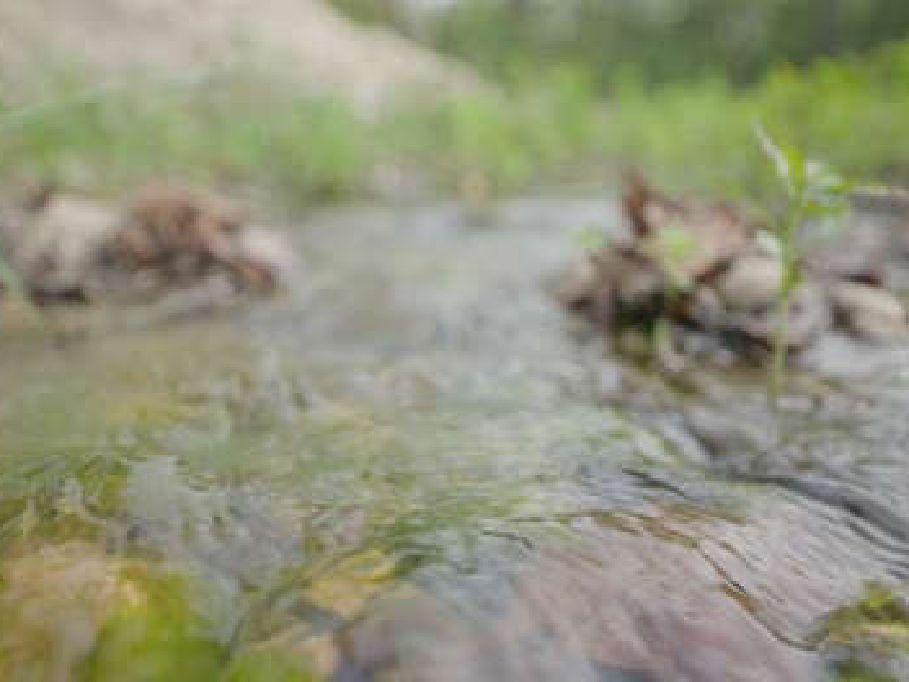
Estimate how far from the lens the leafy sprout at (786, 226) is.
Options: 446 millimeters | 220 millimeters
446 millimeters

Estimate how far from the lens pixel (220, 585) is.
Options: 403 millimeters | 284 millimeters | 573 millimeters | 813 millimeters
284 millimeters

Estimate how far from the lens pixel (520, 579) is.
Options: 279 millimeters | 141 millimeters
279 millimeters

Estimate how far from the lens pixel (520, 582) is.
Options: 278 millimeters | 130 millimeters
278 millimeters

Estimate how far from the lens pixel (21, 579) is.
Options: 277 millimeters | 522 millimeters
277 millimeters

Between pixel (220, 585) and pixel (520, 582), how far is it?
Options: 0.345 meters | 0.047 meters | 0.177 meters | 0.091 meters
0.091 meters

